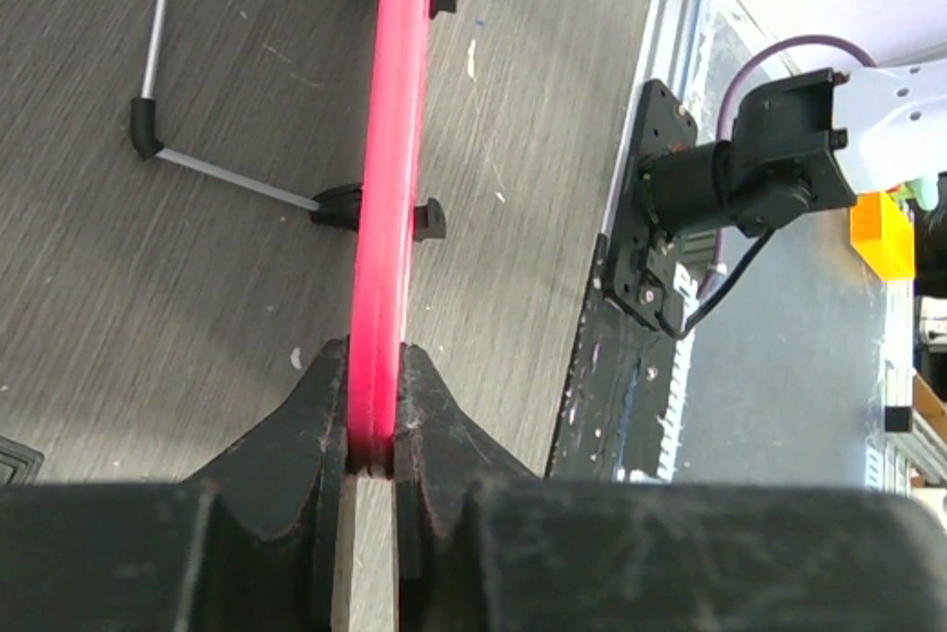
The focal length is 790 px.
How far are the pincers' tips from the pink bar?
~6.0 cm
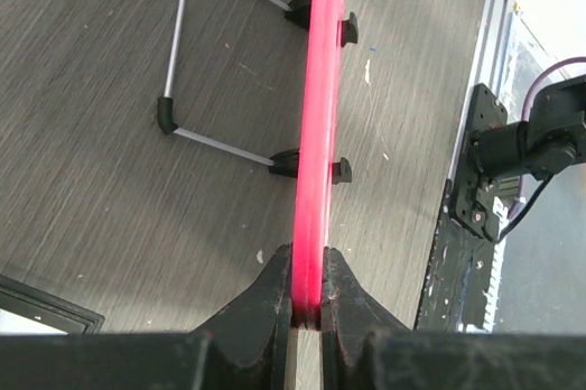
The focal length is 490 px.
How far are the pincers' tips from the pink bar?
~6.3 cm
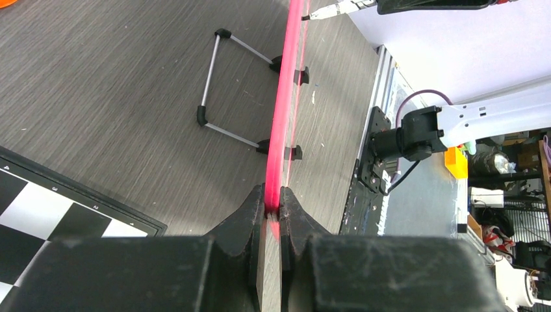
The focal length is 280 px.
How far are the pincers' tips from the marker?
~15.6 cm
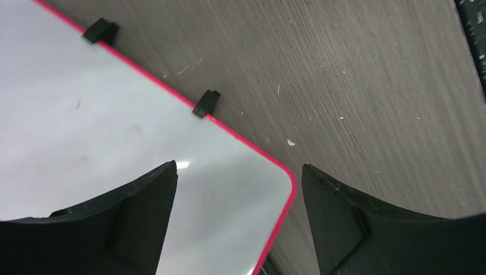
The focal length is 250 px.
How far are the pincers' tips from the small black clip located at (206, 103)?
~13.5 cm
